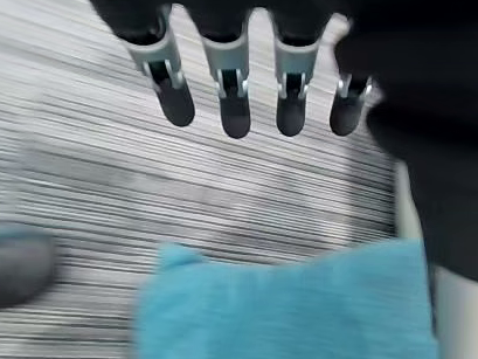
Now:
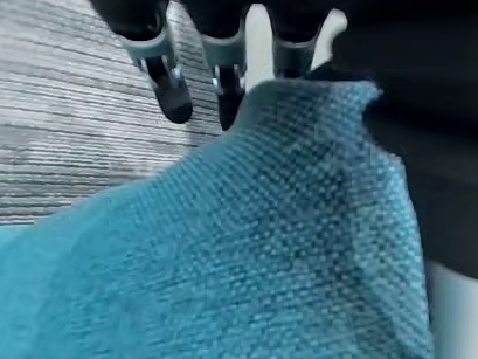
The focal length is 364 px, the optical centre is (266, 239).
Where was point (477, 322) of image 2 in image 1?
on the gripper
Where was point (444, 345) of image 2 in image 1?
on the gripper
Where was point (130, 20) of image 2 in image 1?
on the gripper
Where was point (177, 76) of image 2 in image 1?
on the gripper
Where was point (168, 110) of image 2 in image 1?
on the gripper
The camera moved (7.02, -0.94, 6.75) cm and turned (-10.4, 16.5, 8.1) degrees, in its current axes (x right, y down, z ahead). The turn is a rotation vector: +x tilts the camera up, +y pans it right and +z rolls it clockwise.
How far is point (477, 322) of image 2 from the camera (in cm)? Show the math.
Same point in image 1: it moves with the camera, so can't triangulate
Depth ≈ 6.0 cm
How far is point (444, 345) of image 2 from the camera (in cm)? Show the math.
Same point in image 1: it moves with the camera, so can't triangulate
Depth ≈ 6.8 cm
